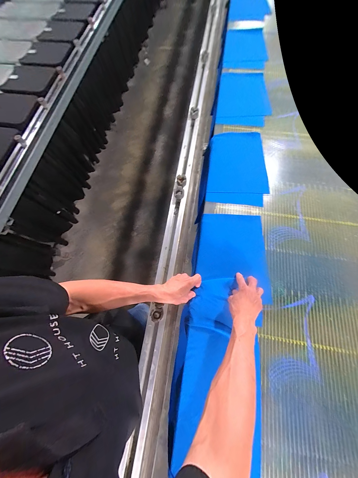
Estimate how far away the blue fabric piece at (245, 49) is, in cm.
83.2
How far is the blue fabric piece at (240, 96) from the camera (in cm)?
74.5
